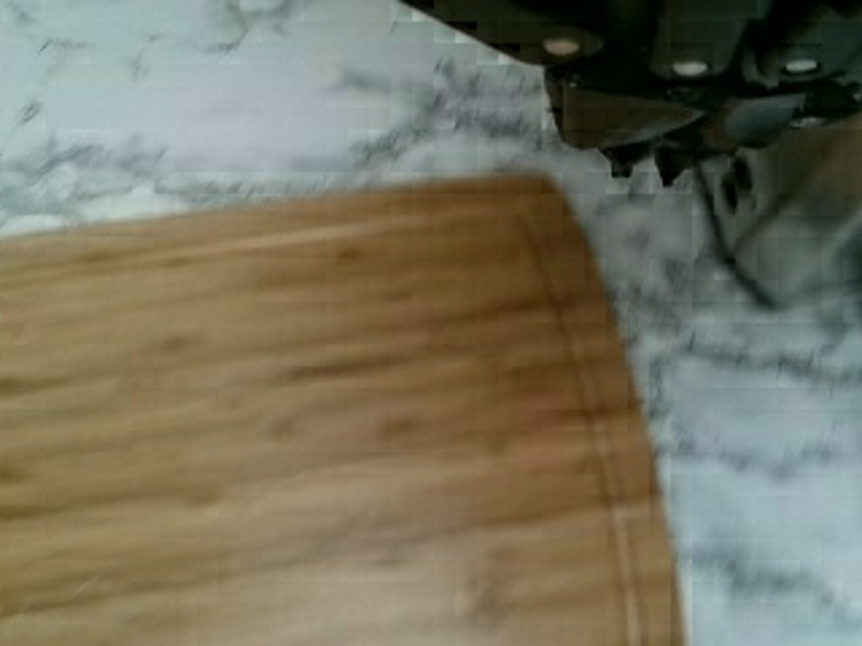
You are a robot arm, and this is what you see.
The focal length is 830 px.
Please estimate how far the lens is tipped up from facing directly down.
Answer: 18°
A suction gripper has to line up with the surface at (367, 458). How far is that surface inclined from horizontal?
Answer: 1°
